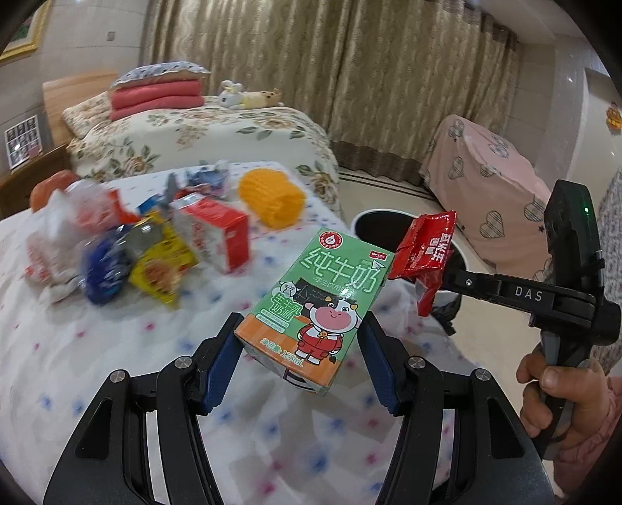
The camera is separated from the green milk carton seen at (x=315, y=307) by 4.1 inches.
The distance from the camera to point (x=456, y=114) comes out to 60.3 inches.
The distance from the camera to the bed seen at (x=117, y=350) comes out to 5.1 inches.
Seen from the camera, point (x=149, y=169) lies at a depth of 34.1 inches.
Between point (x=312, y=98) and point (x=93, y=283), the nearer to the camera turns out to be point (x=93, y=283).
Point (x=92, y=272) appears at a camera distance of 5.3 inches.
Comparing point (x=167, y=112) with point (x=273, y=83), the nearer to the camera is point (x=167, y=112).
